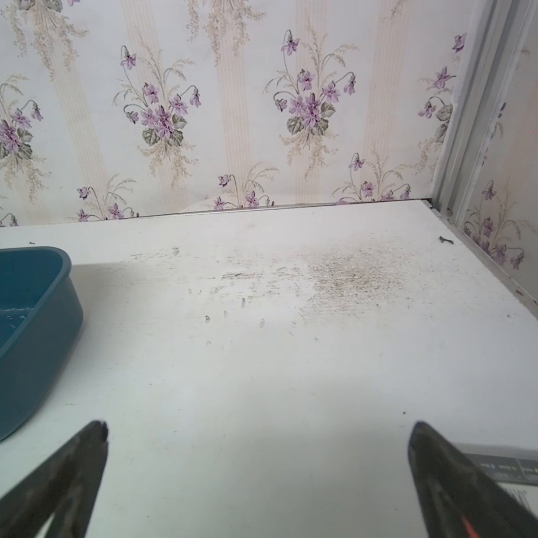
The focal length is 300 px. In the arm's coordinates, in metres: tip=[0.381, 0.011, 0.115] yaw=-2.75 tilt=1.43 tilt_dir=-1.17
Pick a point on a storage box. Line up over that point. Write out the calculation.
Storage box: pixel (27, 373)
Where the gripper would land: below the picture
Gap right in the picture ~ -0.164 m
Gap up in the picture ~ 0.084 m
Picture right, in the arm's axes = (cos(yaw), sin(yaw)) = (cos(-2.75), sin(-2.75)) = (-0.924, -0.382)
Picture up, in the arm's axes = (-sin(yaw), cos(yaw)) = (0.382, -0.924)
Move = gap right * picture right + gap up * picture up = -0.164 * (-0.924, -0.382) + 0.084 * (0.382, -0.924) = (0.184, -0.015) m
Target = tip + move = (0.381, 0.011) + (0.184, -0.015) = (0.565, -0.004) m
Length of the move = sqrt(0.184**2 + (-0.015)**2) = 0.185 m
Lined up to begin with (within 0.02 m)? 0.185 >= 0.02, so no
